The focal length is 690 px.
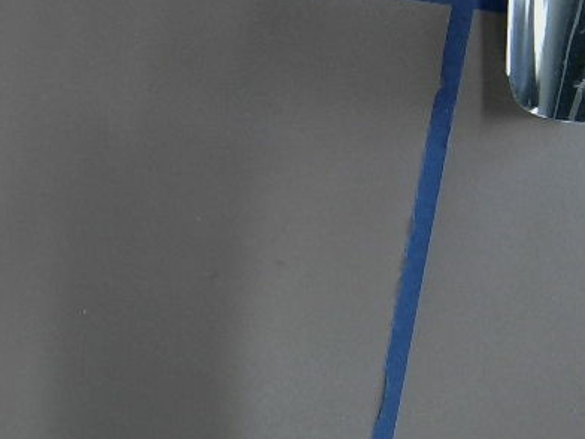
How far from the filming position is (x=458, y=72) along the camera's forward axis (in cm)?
32.7

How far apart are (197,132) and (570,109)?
170 millimetres

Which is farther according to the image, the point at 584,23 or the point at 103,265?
the point at 103,265

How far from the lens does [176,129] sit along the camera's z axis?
1.074 feet

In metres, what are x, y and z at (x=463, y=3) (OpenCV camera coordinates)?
(0.079, -0.101, 0.324)

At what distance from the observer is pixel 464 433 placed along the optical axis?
34.3 cm

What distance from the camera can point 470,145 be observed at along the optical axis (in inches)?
12.99

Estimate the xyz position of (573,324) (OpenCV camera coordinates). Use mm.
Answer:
(130, 48, 339)

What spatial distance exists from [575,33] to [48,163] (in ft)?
0.819

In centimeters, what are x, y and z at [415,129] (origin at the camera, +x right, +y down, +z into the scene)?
(5.8, -4.3, 32.9)

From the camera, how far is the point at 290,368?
0.339 meters

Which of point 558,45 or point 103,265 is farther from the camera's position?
point 103,265

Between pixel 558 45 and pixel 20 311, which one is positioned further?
pixel 20 311

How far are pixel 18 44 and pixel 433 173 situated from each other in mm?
209

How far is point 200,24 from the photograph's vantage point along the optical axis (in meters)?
0.323

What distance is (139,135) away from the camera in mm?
327

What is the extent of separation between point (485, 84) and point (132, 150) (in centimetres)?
17.0

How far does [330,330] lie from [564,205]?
0.406ft

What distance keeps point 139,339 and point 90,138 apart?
0.333 feet

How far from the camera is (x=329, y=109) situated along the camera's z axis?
328 mm

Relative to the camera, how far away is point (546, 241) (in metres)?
0.335
